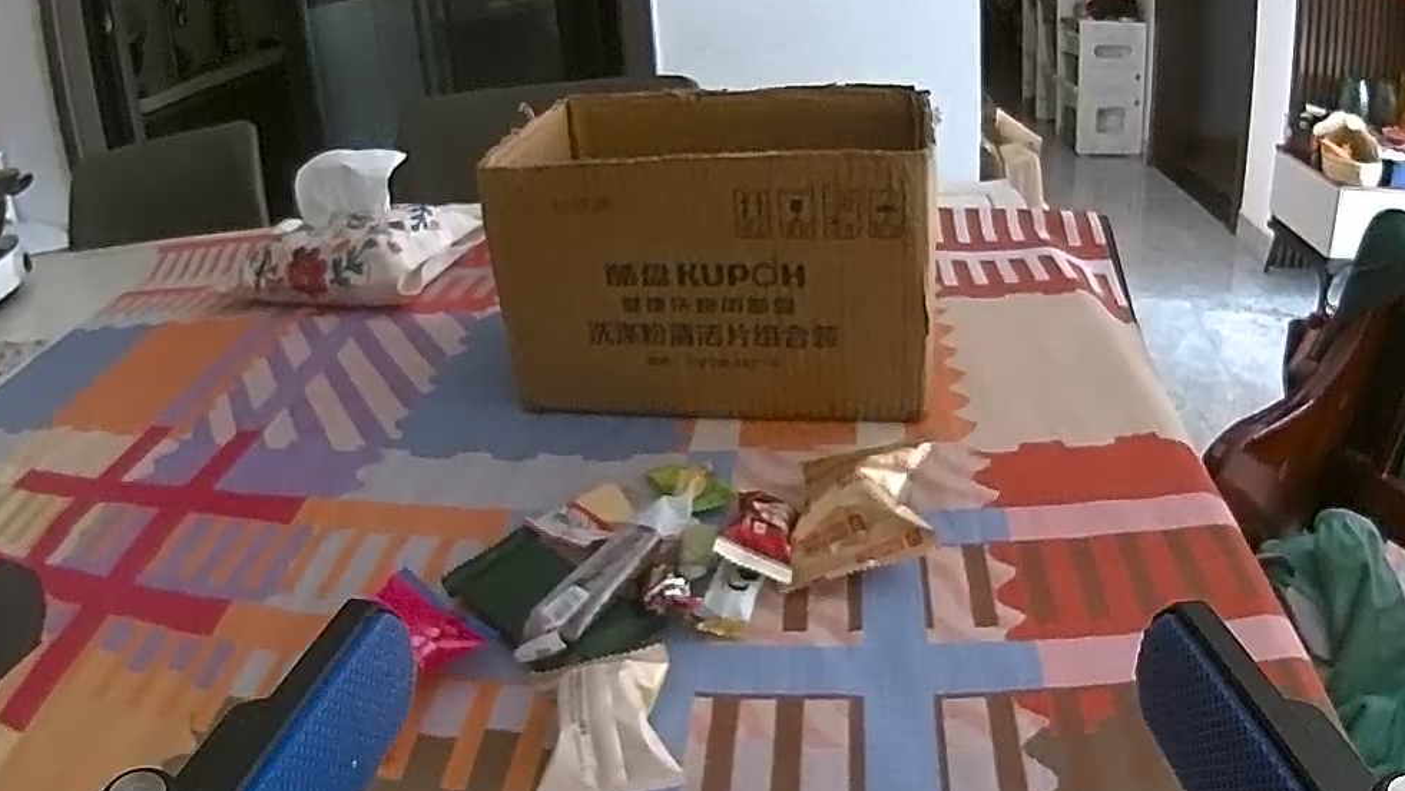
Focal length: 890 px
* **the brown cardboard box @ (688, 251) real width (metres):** 0.229
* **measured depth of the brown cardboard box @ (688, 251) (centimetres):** 43.7
